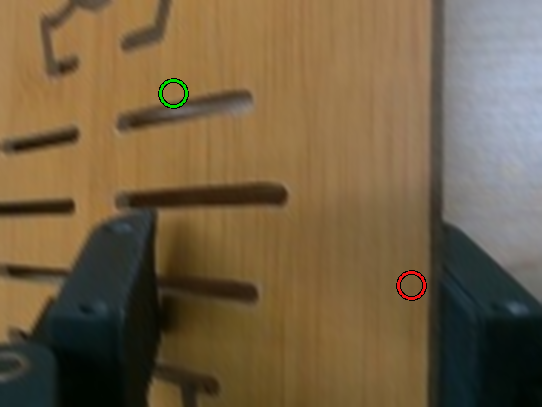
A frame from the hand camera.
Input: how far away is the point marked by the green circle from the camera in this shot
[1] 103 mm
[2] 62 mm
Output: [1]
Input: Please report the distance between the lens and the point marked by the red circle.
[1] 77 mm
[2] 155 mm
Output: [1]
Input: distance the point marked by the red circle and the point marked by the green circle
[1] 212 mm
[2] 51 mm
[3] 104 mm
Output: [2]
